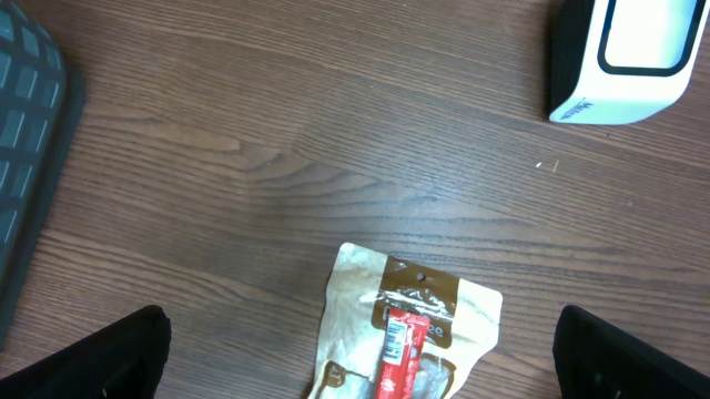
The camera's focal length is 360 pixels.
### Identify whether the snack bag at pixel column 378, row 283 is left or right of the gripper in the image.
Right for the snack bag at pixel column 378, row 283.

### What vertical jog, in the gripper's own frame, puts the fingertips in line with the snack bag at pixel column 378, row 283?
It's 0.133 m down.

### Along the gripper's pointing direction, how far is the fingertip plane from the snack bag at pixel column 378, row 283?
0.183 m forward.

